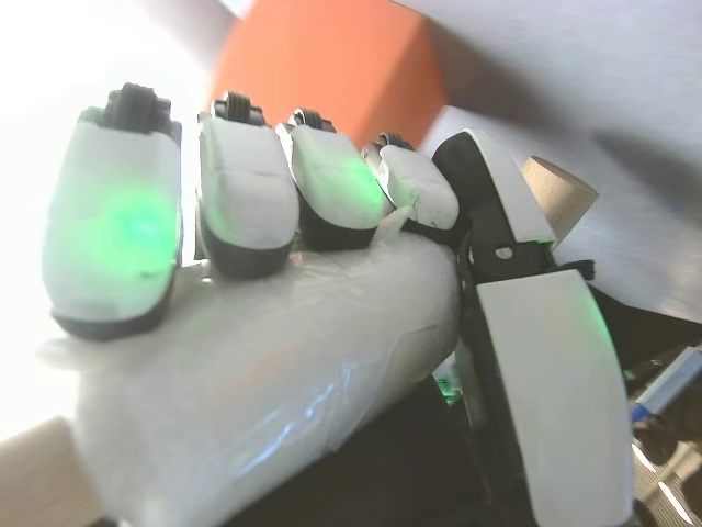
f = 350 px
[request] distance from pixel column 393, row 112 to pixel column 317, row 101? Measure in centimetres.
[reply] 3.7 cm
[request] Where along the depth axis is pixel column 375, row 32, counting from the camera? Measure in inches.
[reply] 5.8 in
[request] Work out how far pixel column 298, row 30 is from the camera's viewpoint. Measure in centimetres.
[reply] 15.8 cm
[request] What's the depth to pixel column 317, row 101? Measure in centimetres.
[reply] 16.1 cm
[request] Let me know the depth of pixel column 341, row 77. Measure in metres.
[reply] 0.156 m
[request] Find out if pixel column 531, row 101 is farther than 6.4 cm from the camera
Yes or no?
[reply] yes
